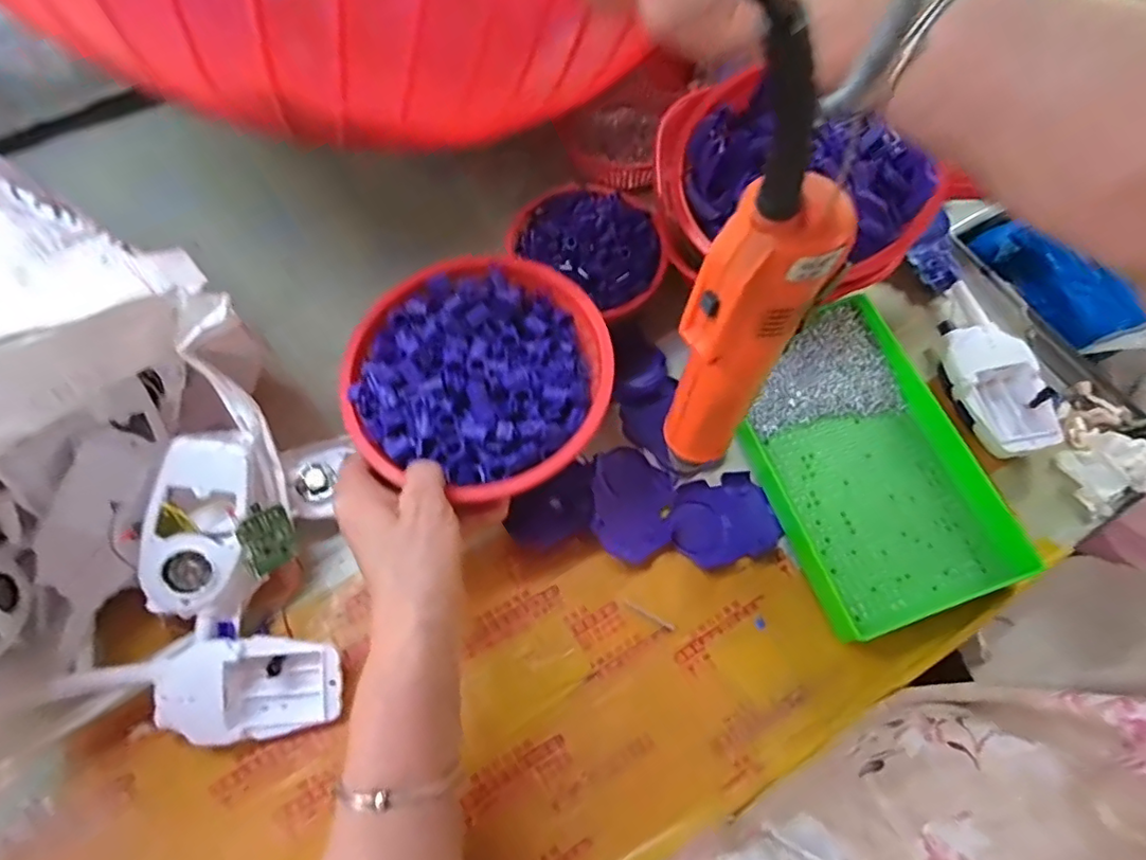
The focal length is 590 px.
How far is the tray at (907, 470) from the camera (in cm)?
45.4
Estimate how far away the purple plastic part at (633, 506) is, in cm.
44.3
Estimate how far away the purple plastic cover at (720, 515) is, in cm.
44.8
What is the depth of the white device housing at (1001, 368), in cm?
47.7
